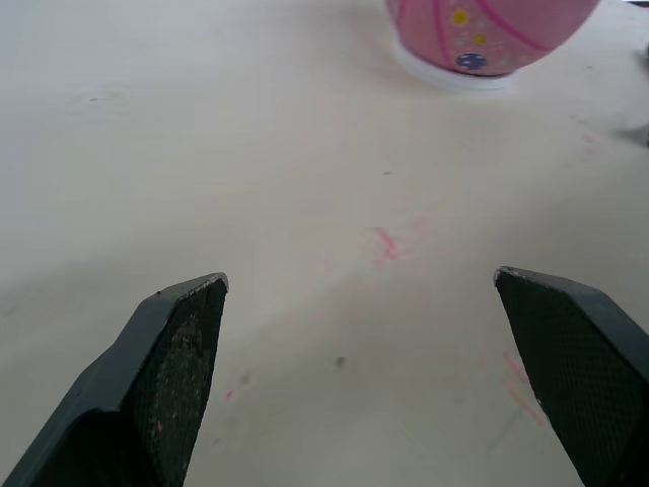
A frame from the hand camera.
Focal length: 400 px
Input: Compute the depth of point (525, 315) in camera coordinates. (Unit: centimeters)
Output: About 9.1 cm from the camera.
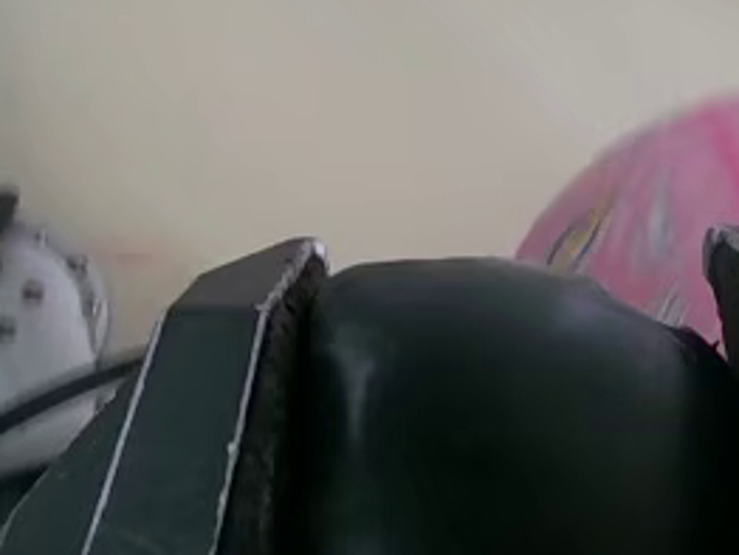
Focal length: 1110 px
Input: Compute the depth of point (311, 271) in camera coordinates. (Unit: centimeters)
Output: About 9.4 cm from the camera.
